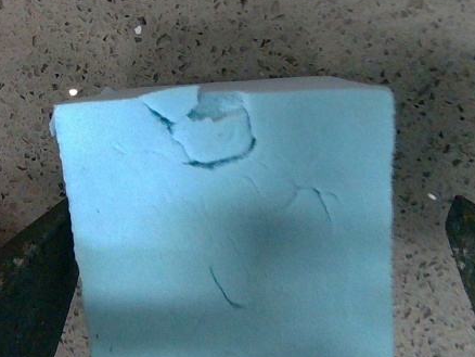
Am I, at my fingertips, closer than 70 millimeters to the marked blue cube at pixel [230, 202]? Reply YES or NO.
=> YES
